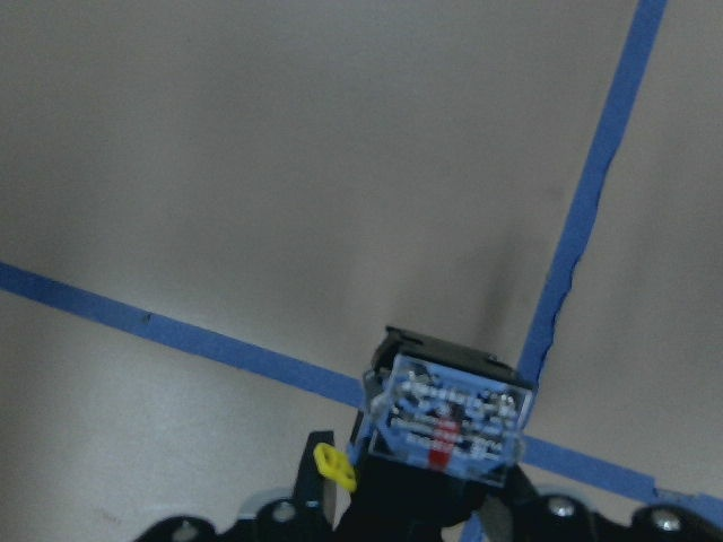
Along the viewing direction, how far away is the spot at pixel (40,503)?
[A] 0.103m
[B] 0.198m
B
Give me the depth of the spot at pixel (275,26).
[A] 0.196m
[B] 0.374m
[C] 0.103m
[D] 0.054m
A
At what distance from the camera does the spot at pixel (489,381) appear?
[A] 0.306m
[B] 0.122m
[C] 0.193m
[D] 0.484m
B
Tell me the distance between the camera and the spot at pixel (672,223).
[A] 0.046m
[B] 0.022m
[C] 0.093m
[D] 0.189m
D
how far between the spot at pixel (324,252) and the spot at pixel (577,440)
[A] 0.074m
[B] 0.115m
B
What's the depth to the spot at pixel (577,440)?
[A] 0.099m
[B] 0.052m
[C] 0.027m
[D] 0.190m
D
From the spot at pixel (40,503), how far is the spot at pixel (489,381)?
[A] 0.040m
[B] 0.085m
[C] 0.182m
C
